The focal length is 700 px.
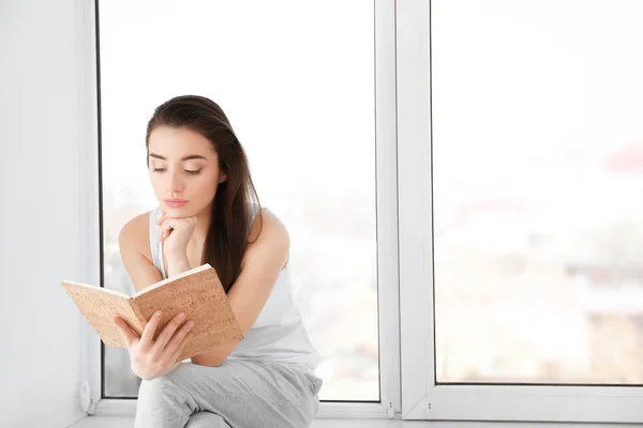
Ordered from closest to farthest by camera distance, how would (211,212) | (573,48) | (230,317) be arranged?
(230,317)
(211,212)
(573,48)

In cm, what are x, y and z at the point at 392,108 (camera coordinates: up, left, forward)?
(32, -21, 211)

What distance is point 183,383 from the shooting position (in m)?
1.38

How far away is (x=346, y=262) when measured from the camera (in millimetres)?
2160

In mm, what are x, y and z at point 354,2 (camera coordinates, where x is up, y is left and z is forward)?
(646, -100, 2143)

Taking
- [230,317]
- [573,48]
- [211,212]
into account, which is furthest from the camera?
[573,48]

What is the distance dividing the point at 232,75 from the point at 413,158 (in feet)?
2.00

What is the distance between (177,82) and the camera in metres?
2.18

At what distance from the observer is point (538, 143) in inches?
81.7

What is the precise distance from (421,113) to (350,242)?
443 mm

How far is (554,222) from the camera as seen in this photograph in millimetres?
2074

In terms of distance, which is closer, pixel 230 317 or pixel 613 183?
pixel 230 317

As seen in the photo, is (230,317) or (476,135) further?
(476,135)

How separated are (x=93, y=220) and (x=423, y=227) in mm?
1032

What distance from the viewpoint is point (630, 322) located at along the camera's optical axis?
6.74 feet

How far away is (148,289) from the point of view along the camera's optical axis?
4.00ft

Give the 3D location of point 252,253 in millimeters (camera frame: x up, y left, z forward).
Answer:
(-87, 153, 1554)

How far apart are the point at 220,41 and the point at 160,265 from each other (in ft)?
2.73

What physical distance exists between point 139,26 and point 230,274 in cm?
103

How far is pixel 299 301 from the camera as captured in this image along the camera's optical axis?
2.17 metres

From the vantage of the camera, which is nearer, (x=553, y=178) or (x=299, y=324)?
(x=299, y=324)

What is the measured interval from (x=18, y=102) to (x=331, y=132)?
0.88 metres

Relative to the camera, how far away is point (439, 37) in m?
2.09
